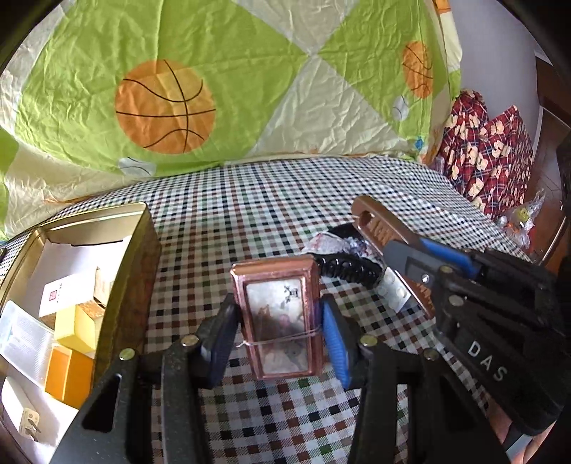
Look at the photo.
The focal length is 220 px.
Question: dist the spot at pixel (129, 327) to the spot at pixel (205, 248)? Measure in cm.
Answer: 11.5 cm.

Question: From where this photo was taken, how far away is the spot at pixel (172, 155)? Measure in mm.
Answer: 296 mm.

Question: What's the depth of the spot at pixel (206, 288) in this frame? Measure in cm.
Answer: 17.5 cm.

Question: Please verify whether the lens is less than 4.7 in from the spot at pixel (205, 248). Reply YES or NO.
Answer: NO.

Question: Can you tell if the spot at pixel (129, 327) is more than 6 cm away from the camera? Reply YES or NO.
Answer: YES.

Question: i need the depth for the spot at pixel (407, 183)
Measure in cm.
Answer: 36.1 cm.

